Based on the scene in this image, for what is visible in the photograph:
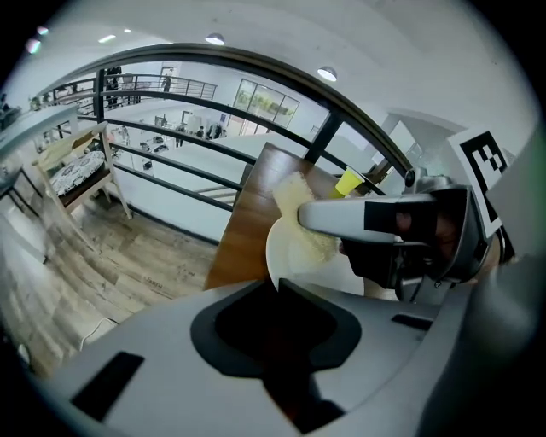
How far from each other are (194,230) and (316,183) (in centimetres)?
82.7

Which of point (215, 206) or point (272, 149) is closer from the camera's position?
point (272, 149)

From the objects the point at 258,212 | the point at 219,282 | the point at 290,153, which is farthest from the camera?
the point at 290,153

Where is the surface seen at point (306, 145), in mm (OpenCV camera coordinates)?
(142, -308, 495)

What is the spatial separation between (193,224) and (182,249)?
183 mm

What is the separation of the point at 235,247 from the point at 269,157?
0.279m

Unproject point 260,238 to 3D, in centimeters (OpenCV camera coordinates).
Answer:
(-1.4, 2.3, 14.8)

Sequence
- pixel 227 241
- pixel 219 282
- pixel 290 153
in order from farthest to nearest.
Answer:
pixel 290 153
pixel 227 241
pixel 219 282

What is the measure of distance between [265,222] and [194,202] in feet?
2.591

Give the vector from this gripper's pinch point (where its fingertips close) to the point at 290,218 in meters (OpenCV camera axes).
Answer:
(0.008, -0.054, 0.009)

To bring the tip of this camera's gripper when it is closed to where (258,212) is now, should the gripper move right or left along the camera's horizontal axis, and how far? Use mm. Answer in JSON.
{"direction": "left", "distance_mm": 28}

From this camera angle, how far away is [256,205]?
184 mm

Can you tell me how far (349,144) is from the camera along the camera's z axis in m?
1.672

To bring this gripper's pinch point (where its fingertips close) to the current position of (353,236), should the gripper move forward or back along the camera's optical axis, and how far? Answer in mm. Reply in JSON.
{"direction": "back", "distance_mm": 34}

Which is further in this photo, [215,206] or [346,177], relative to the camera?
[215,206]

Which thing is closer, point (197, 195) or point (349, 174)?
point (349, 174)

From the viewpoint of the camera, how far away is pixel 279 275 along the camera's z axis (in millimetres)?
129

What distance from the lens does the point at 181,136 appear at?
1.582 feet

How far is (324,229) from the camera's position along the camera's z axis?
93mm

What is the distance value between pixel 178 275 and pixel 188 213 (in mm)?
405

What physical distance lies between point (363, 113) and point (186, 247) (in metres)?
1.144

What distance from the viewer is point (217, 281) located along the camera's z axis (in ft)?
0.327

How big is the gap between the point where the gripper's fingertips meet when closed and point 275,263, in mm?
23

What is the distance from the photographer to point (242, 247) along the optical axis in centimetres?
13.2

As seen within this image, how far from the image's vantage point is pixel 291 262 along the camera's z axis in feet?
0.463

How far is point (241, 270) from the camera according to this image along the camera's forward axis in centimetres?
11.5

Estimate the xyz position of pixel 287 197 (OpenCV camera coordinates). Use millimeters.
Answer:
(14, -19, 117)
